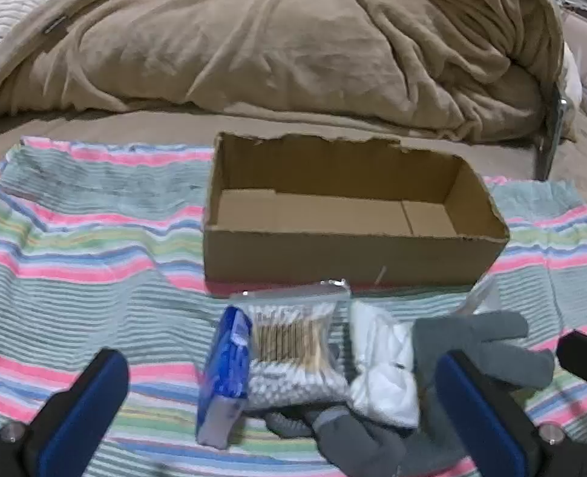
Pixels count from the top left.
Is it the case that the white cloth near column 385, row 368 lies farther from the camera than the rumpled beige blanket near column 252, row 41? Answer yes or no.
no
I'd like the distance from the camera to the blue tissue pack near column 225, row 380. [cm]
approx. 17.6 cm
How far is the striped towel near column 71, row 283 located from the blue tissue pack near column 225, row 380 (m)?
approx. 0.194 m
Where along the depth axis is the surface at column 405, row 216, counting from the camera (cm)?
approx. 37.8 cm
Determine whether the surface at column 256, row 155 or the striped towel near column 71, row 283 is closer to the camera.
the striped towel near column 71, row 283
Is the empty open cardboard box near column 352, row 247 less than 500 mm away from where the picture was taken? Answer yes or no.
yes
